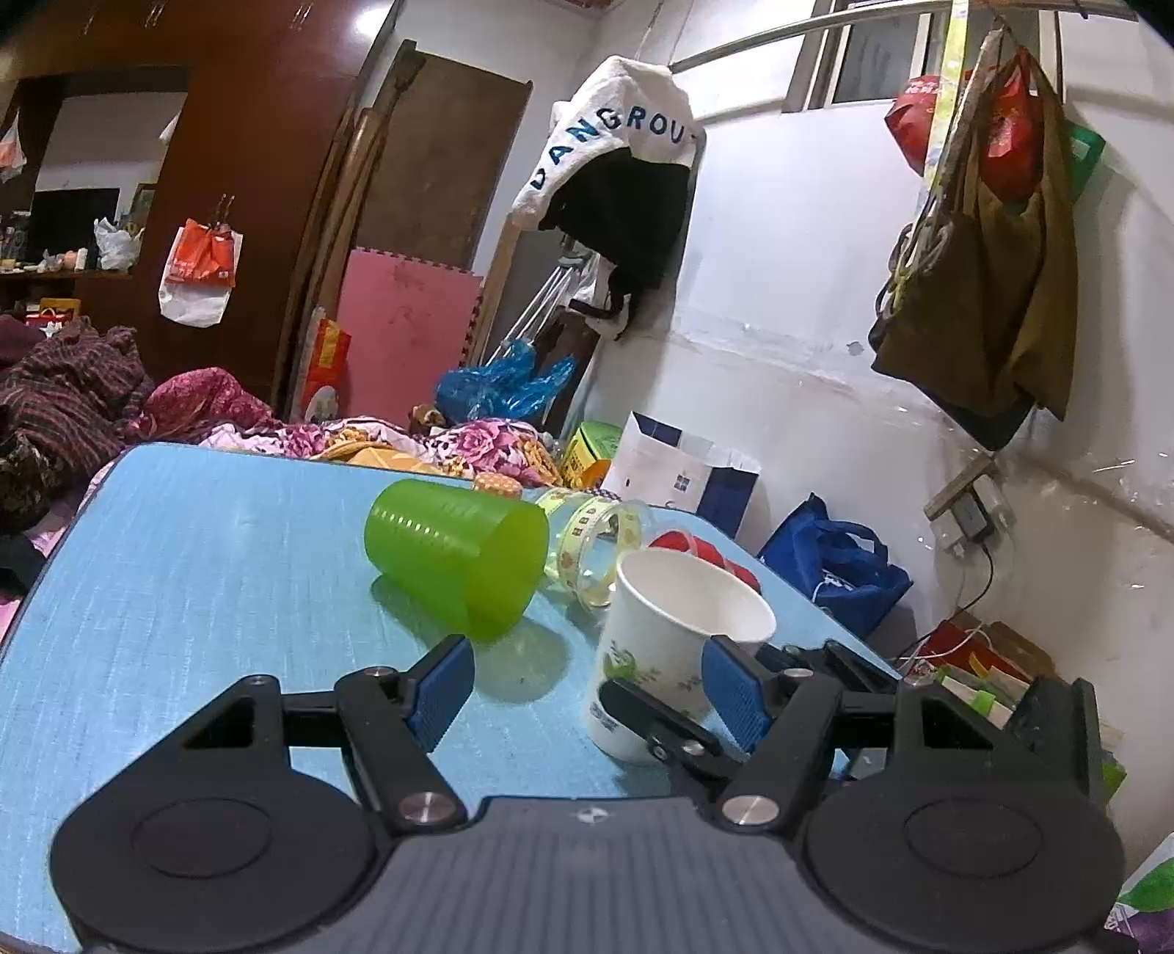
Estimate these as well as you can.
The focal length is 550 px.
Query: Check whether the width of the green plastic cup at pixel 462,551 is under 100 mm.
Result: Yep.
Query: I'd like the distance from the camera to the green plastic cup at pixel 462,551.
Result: The green plastic cup at pixel 462,551 sits about 250 mm away.
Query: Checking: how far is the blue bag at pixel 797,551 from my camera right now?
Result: Somewhere near 810 mm.
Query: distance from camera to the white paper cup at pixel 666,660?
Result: Close to 204 mm.
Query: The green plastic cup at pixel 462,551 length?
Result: Probably 98 mm.
